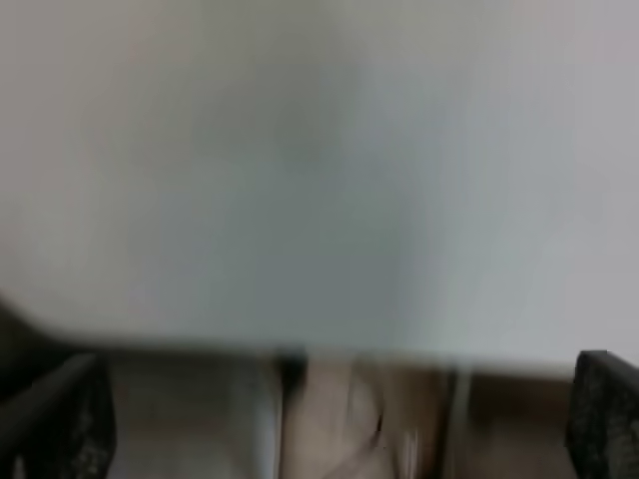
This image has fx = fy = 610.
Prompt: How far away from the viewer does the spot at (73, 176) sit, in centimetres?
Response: 26 centimetres

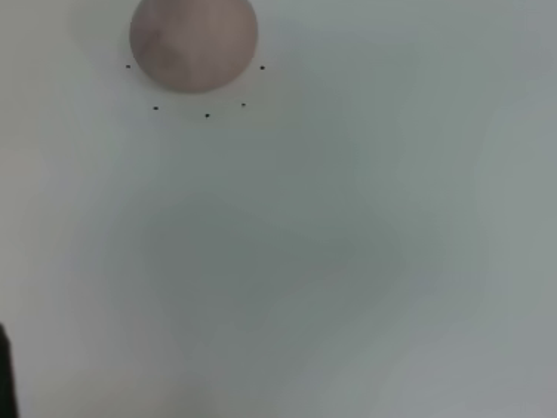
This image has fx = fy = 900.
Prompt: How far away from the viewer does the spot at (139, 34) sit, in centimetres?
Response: 50 centimetres

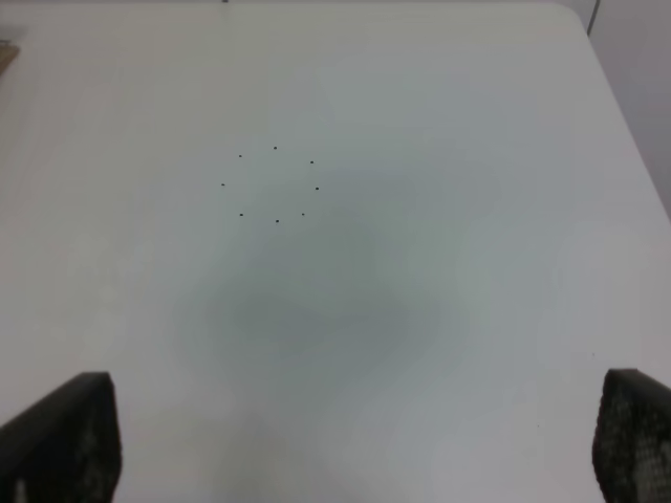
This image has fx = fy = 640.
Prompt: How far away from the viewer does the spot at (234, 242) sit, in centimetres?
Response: 49 centimetres

